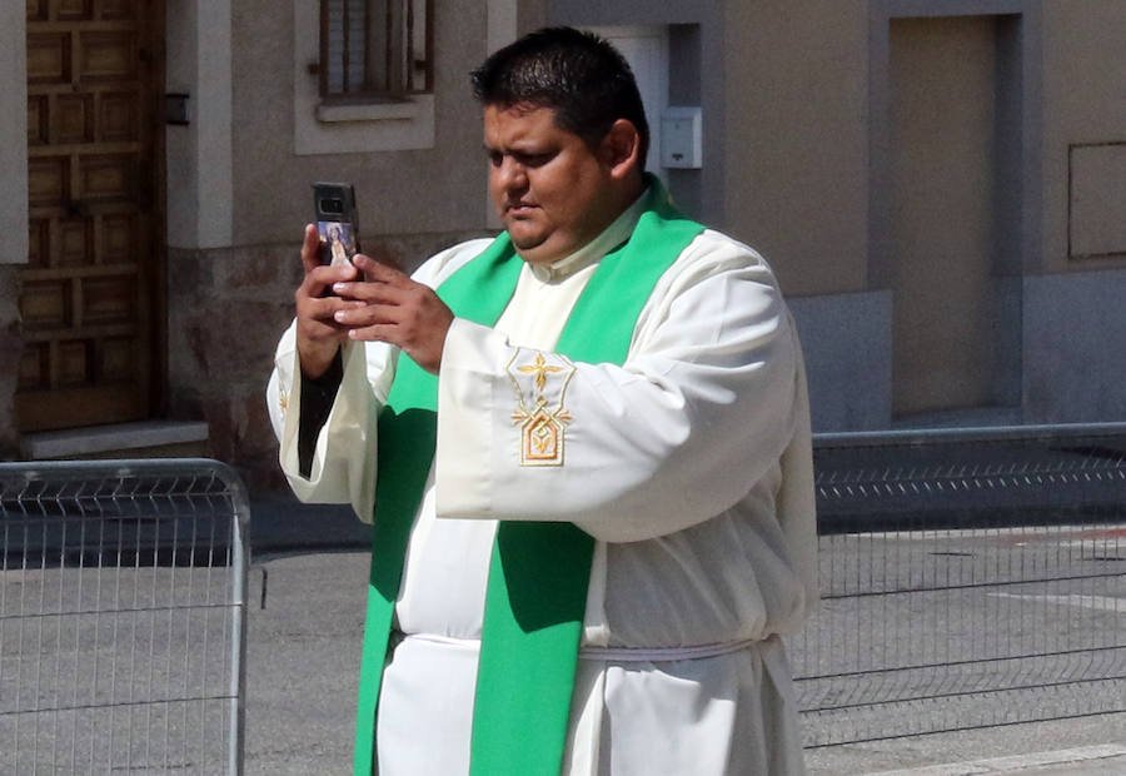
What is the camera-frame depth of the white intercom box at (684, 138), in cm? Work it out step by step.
Opposite edges: (681, 106), (681, 169)
Physical size across the line of sight ≈ 36.3 cm
Apparent size = 169 − 106 = 63 px
Focal length ≈ 5260 px
Distance from the camera = focal length × physical size / apparent size = 5260 × 36.3 / 63 = 3030.8 cm
